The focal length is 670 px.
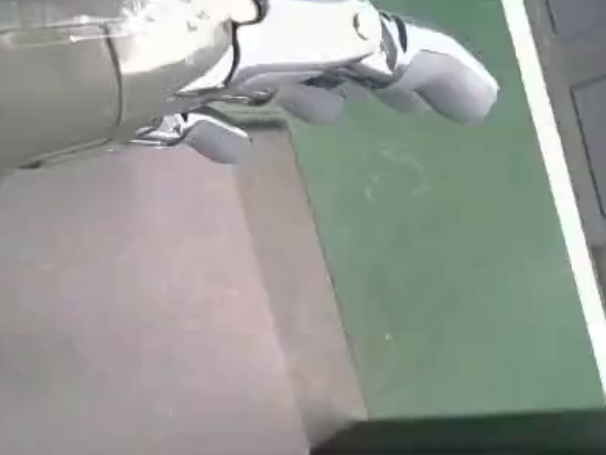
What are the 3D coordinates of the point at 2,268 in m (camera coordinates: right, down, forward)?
(-0.097, 0.014, 0.220)

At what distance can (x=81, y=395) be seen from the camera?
0.23m

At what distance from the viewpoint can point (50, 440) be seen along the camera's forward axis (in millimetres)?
216

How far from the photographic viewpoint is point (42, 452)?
213 millimetres

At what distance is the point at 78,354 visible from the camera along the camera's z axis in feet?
0.76

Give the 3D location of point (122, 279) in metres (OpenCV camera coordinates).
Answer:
(-0.067, 0.020, 0.251)

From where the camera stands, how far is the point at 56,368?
0.734ft

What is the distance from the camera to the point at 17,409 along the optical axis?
8.29 inches

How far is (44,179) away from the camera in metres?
0.24

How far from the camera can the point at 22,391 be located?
0.21 m

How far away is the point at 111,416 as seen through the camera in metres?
0.23
